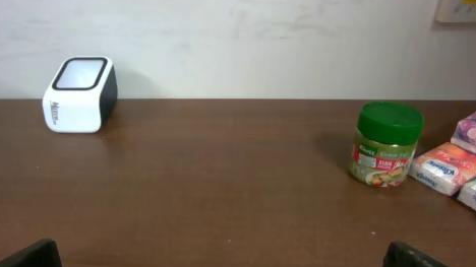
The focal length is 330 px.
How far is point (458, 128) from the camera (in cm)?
41.4
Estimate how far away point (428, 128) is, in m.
0.514
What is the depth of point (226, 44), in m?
0.578
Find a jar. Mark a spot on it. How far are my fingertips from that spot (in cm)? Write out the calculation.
Where the fingertips would meet: pixel (219, 257), depth ≈ 9.5 cm
Jar: pixel (391, 121), depth ≈ 35.3 cm
Ahead = object depth − fingertip depth = 35.3 − 9.5 = 25.8 cm
Right of the fingertips ≈ 18.4 cm
Down from the fingertips ≈ -5.2 cm
Total distance = √(ahead² + right² + down²) = √(25.8² + 18.4² + (-5.2)²) = 32.1 cm
